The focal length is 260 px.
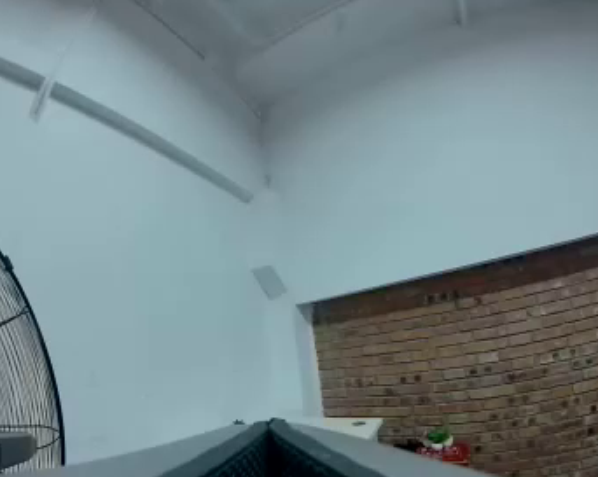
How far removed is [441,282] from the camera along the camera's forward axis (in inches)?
50.79

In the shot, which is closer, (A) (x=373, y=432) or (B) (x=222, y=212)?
(A) (x=373, y=432)

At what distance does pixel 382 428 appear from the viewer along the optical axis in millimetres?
1162

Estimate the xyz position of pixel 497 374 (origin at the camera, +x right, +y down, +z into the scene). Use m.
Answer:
(0.978, 0.607, 1.011)

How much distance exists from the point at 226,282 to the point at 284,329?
1.453ft

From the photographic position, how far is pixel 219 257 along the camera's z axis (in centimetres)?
126.2

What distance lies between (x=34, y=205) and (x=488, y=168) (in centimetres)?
184.4

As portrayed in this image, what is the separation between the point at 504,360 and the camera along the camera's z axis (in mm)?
1020

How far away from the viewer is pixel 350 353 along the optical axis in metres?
1.390

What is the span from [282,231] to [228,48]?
131.6cm

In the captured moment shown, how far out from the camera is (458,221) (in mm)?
1202

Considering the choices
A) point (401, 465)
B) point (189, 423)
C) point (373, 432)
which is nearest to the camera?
point (401, 465)

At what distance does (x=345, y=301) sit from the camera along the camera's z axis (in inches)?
59.37

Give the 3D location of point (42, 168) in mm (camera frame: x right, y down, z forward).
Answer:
(-807, -267, 637)

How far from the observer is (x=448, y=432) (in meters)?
0.993

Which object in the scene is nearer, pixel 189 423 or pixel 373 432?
pixel 189 423

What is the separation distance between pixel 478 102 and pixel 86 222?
1.920 meters

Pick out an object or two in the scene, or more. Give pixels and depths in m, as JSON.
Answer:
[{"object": "brick wall", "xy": [502, 345], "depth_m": 1.050}]
